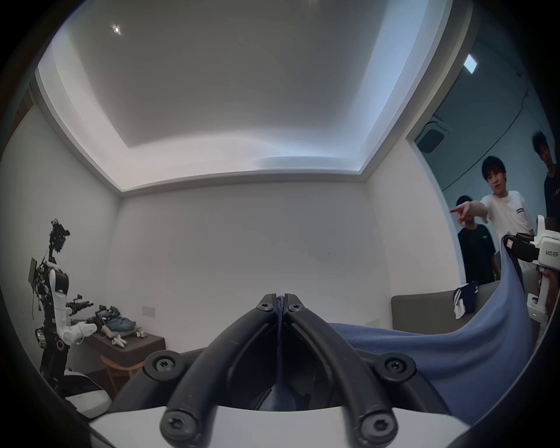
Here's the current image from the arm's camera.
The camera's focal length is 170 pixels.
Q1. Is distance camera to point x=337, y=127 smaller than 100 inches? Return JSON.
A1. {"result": true}

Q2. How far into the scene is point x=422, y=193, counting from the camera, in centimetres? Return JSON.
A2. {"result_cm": 101.0}

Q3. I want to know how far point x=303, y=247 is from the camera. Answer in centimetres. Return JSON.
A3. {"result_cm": 153.1}

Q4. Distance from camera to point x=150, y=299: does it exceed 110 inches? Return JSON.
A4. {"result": false}

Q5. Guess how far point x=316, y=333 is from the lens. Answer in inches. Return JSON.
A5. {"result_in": 2.6}

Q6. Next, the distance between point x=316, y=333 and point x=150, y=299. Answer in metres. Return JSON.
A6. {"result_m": 1.870}

